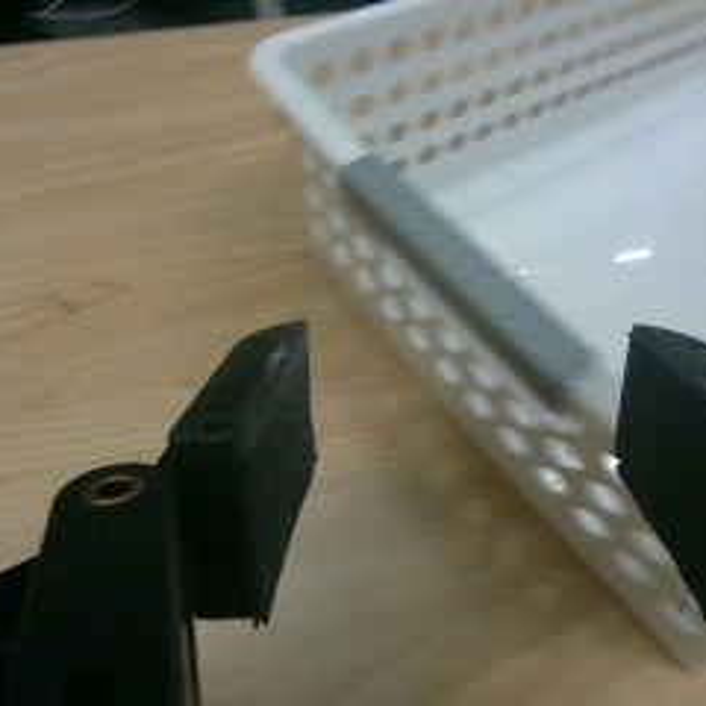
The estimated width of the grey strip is 14 millimetres.
